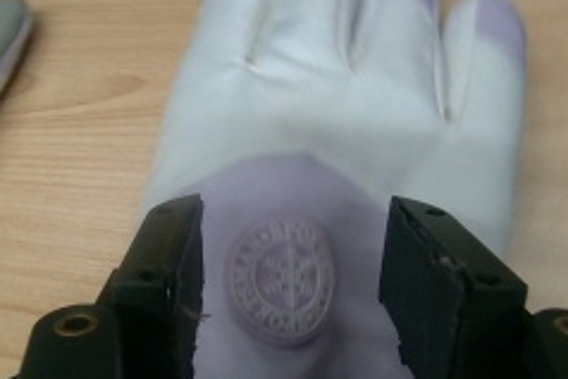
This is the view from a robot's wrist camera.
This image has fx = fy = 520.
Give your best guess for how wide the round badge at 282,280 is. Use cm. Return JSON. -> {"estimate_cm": 2.1}
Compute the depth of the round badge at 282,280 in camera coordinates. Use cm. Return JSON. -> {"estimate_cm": 10.3}
